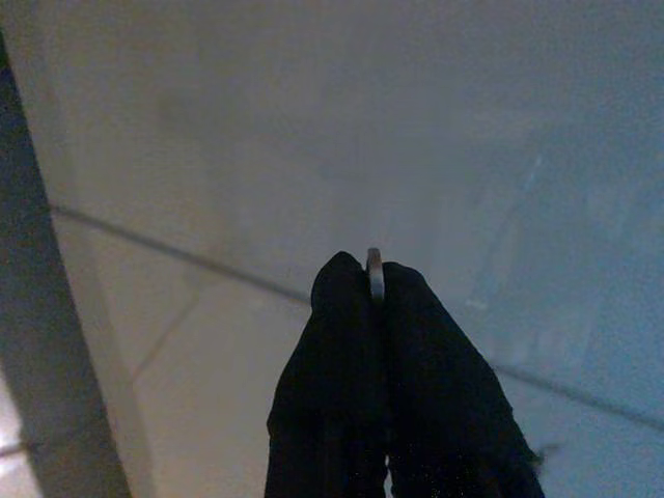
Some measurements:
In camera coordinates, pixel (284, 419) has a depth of 2.4 inches.
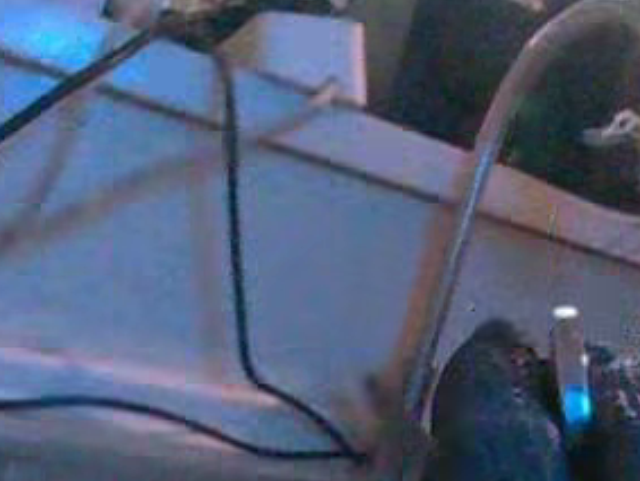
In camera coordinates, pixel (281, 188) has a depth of 23.5 inches.
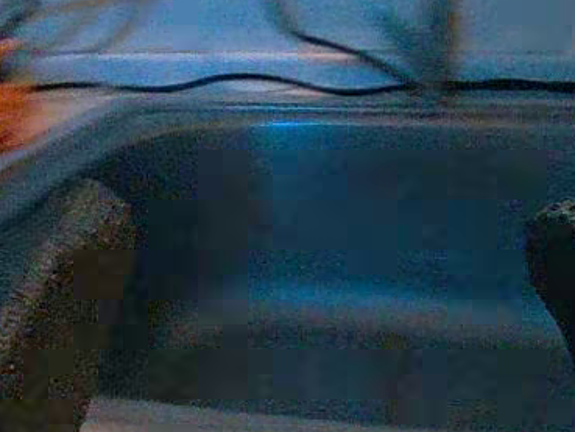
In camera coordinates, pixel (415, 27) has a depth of 20.1 inches.
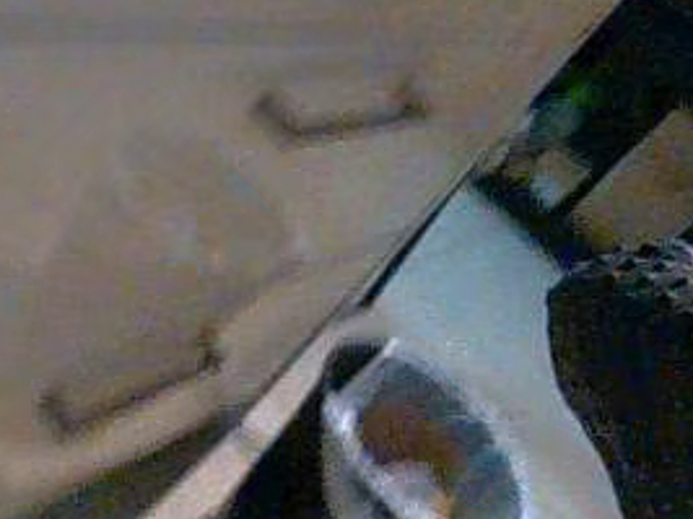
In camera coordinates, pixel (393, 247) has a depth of 41.5 inches.
